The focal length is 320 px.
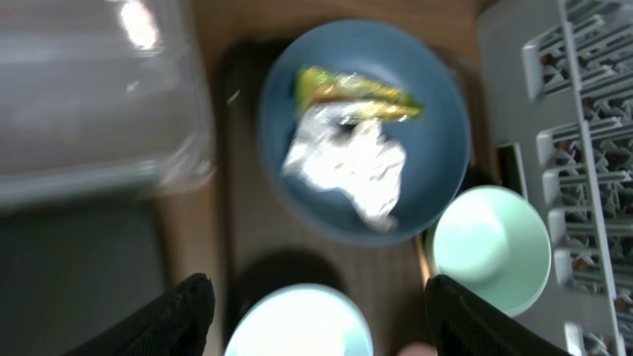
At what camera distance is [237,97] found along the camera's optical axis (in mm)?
304

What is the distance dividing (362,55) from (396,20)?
85 mm

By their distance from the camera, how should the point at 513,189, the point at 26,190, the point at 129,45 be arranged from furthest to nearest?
the point at 513,189 > the point at 129,45 > the point at 26,190

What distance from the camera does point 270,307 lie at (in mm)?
260

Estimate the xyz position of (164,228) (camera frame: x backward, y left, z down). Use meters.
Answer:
(-0.275, 0.133, 0.043)

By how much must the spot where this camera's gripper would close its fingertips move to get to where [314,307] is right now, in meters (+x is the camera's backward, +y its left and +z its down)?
(-0.189, 0.003, 0.080)

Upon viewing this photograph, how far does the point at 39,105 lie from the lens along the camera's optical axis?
25.8cm

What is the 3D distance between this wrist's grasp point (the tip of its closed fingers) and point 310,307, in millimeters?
206

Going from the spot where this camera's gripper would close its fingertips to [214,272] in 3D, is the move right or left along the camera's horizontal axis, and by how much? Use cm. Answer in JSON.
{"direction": "left", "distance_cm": 9.2}

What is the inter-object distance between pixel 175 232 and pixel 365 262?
0.180m

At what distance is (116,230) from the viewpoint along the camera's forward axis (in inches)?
10.41

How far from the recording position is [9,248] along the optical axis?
244 millimetres

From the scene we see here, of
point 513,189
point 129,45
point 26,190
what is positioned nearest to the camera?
point 26,190

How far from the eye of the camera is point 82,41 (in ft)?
0.890

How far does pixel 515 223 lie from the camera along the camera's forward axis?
1.080 feet

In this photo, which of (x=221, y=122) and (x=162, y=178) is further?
(x=221, y=122)

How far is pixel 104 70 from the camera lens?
27.3 cm

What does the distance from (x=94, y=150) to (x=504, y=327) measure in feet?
1.003

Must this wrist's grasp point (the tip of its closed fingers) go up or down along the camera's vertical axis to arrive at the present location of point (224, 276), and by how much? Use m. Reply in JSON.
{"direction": "down", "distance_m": 0.053}

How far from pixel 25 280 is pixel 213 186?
155 millimetres

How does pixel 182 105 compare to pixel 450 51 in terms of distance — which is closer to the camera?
pixel 182 105

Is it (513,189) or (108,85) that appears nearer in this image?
(108,85)

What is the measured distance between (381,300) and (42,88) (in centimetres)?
35.5

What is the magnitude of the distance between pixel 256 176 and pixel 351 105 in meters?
0.110

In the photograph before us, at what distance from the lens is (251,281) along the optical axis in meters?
0.290

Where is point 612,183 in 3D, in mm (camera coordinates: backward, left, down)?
(-294, -272, 4)

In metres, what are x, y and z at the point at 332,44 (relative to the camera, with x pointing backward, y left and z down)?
(-0.299, -0.013, -0.126)
